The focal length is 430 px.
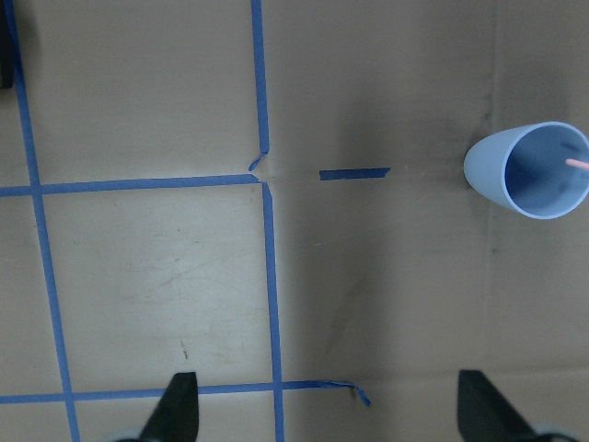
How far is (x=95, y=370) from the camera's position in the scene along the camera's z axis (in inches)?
19.01

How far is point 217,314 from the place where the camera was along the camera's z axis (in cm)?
47.3

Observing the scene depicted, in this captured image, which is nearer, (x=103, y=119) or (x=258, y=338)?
(x=103, y=119)

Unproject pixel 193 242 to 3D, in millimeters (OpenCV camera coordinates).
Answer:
(-113, 24, 457)

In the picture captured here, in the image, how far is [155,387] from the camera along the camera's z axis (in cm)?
48.8

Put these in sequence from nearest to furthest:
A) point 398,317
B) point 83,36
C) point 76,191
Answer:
point 83,36
point 76,191
point 398,317

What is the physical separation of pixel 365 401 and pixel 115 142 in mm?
399

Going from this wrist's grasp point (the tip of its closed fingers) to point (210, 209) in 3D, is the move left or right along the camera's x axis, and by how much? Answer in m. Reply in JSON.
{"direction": "left", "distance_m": 0.105}

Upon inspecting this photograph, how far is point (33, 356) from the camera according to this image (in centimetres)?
47.8

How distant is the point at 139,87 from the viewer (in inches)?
16.80

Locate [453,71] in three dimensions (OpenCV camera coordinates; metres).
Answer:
(0.157, -0.151, 0.430)

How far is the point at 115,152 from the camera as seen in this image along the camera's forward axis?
1.438 feet

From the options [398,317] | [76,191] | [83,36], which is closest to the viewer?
[83,36]

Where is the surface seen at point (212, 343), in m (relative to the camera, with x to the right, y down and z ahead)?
(-0.097, 0.138, 0.479)

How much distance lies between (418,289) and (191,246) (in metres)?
0.253

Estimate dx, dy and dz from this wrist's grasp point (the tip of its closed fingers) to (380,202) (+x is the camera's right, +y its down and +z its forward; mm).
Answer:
(76, -78, 293)

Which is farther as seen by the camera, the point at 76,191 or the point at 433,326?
the point at 433,326

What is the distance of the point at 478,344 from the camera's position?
0.486 metres

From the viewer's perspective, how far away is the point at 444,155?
44.6cm

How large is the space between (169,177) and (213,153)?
0.052m

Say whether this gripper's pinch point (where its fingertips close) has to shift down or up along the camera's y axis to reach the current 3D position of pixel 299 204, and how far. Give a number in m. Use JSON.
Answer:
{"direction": "up", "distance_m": 0.075}

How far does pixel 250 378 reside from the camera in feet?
1.602

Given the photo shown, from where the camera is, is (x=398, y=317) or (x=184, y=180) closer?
(x=184, y=180)

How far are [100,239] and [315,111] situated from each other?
264mm

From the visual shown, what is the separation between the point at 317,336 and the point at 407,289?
0.114 m

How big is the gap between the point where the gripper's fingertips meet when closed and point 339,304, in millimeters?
317

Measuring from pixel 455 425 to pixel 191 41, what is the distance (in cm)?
51.8
